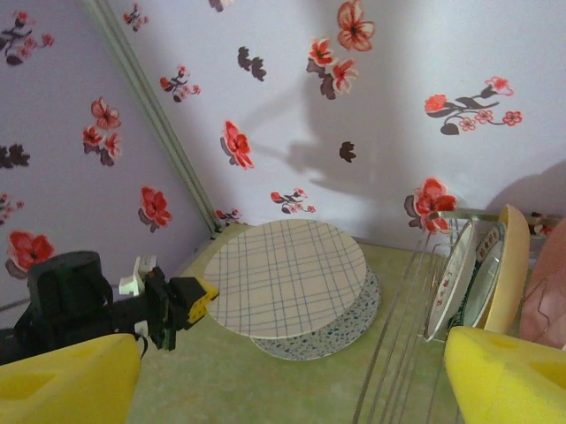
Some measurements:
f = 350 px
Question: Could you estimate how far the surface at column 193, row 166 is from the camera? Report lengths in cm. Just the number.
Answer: 90.2

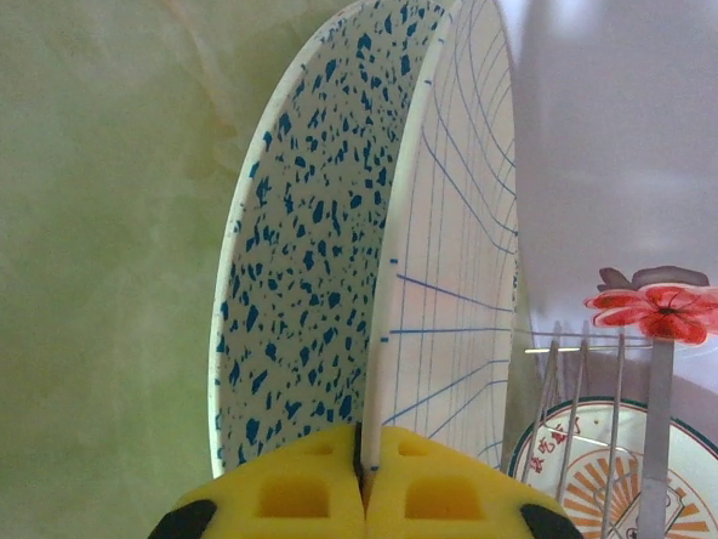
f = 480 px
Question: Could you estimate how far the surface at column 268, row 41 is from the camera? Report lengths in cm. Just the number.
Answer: 13.4

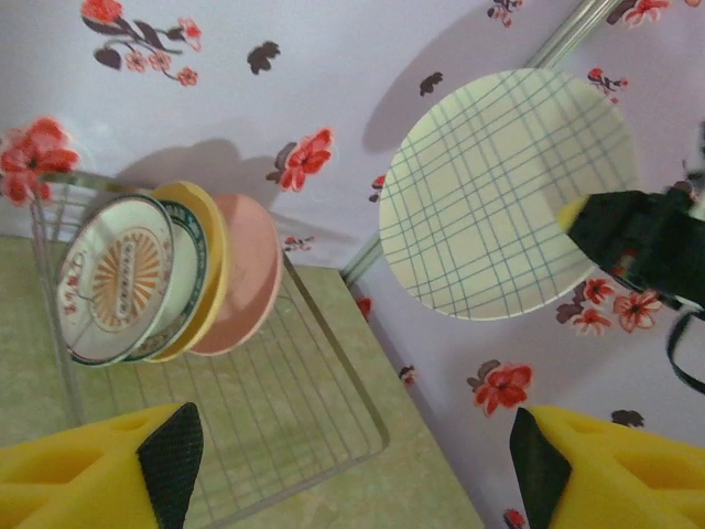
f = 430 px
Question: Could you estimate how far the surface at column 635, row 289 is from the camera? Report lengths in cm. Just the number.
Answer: 30.6

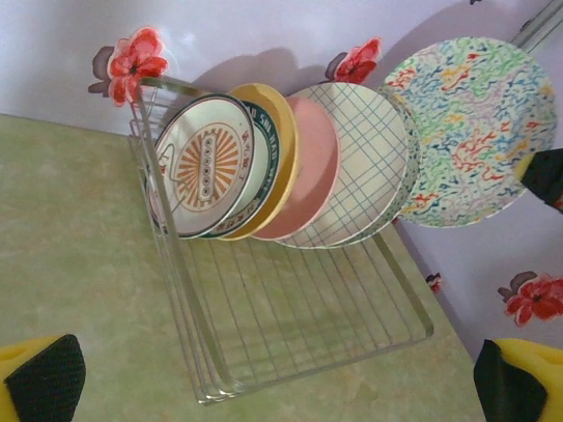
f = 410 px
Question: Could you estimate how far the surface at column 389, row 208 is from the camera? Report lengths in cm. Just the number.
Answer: 51.5

